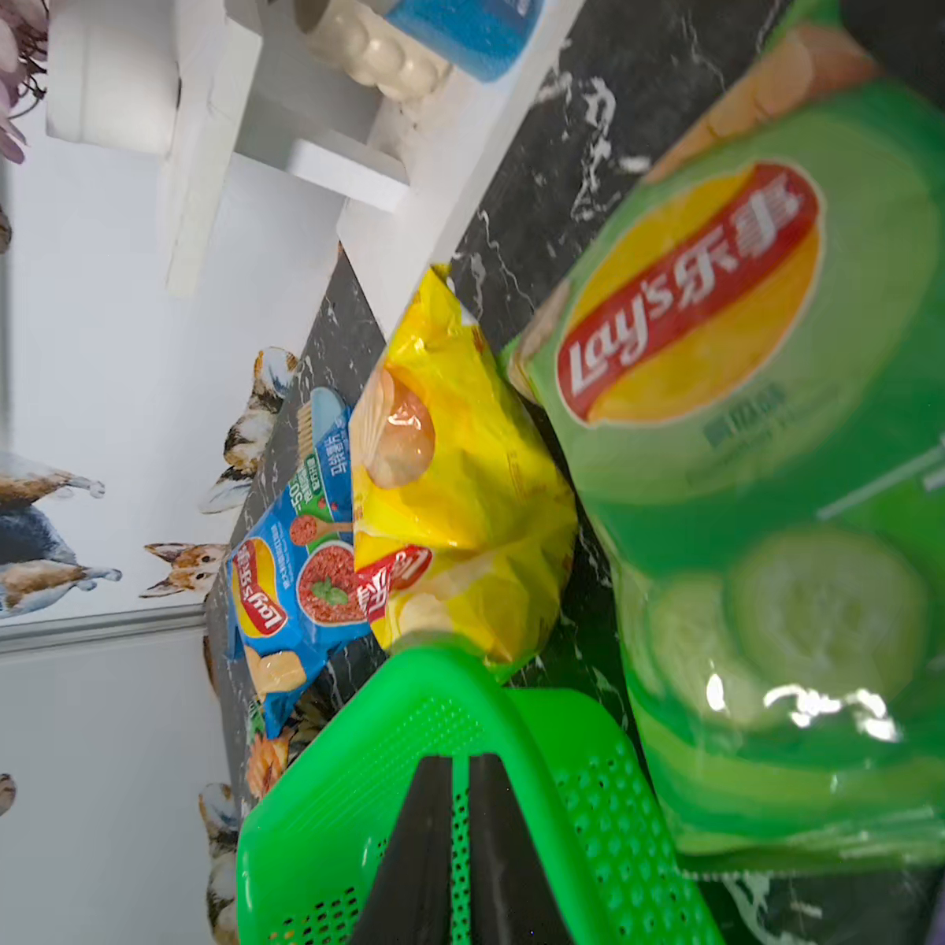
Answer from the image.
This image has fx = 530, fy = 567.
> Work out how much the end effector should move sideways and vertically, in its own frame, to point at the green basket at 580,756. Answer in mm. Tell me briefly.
It's 47 mm right and 102 mm down.
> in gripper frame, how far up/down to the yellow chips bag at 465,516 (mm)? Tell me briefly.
The gripper should go 43 mm down.
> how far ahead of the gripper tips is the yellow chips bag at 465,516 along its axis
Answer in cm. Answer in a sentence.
For the fingertips to be even with the yellow chips bag at 465,516, the arm must advance 16.0 cm.
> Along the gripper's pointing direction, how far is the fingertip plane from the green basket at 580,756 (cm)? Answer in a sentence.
The gripper's remaining advance to be level with the green basket at 580,756 is 8.3 cm.
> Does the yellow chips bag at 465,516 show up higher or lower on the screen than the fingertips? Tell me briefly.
In the image, the yellow chips bag at 465,516 appears higher than the fingertips.
